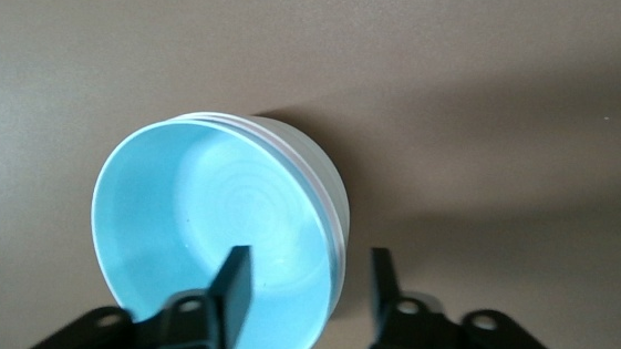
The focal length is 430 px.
> Estimate how far the blue bowl at pixel x=216, y=224 sits to the left or right of the gripper tips.
2.2 inches left or so.
> Robot, how far forward along the gripper's pointing direction is the blue bowl at pixel x=216, y=224 from your fingertips?
2.7 inches or so.
